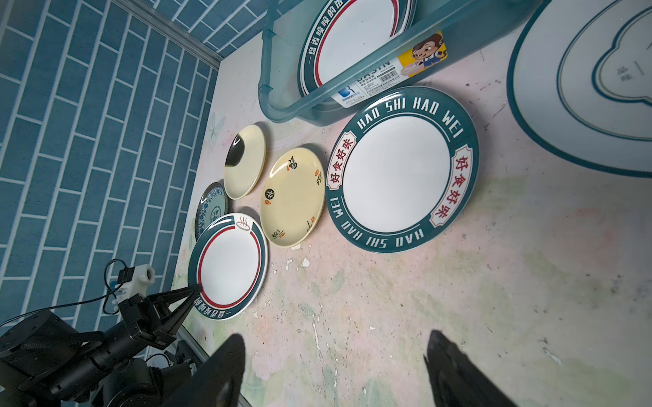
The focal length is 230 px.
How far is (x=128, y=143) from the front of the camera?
2.000 feet

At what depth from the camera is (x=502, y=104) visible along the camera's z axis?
222mm

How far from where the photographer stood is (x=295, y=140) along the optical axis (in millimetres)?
415

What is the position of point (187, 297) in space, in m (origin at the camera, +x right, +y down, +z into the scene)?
(-0.249, 0.143, 0.405)

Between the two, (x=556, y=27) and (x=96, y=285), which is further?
(x=96, y=285)

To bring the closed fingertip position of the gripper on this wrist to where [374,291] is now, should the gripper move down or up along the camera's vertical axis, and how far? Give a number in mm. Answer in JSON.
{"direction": "down", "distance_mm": 38}

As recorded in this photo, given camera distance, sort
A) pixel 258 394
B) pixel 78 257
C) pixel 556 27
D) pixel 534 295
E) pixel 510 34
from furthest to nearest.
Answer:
pixel 78 257 > pixel 258 394 > pixel 510 34 > pixel 556 27 > pixel 534 295

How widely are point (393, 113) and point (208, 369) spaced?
0.288m

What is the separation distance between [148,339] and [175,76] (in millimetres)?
665

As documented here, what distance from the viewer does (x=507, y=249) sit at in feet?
0.654

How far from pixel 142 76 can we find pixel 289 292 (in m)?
0.691

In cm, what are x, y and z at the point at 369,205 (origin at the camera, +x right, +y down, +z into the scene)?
(5.2, -0.5, 29.2)

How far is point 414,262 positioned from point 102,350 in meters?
0.454

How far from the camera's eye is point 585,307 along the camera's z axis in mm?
165

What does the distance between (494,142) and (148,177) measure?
794 millimetres

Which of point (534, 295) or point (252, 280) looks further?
point (252, 280)

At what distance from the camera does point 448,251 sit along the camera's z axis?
22.8 centimetres

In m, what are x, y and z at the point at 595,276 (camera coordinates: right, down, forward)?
(0.193, 0.045, 0.165)

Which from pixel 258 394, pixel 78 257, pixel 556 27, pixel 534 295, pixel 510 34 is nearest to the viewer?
pixel 534 295

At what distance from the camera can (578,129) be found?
0.181 metres

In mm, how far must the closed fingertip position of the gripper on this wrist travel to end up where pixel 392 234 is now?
177

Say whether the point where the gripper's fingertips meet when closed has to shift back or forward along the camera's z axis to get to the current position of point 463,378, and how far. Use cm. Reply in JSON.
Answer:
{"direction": "back", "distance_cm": 2.7}

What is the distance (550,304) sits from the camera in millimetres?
177

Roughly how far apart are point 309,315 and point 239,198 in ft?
0.886

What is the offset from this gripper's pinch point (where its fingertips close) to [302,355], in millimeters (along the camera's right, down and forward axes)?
(-36, 137, 222)

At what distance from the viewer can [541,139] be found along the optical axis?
7.29 inches
